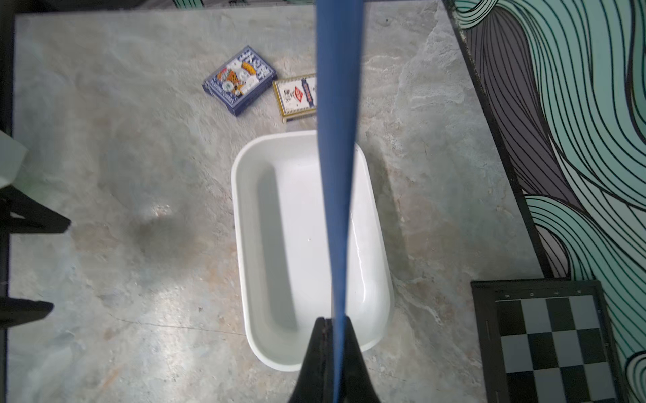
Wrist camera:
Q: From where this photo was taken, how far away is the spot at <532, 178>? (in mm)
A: Around 371 mm.
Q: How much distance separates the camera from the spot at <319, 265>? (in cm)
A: About 31.5 cm from the camera.
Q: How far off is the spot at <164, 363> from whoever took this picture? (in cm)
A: Looks like 27.3 cm.
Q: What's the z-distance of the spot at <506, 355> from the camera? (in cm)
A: I'd estimate 29.6 cm.
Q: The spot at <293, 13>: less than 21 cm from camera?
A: No.
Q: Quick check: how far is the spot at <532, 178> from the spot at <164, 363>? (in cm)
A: Looks like 58.5 cm.
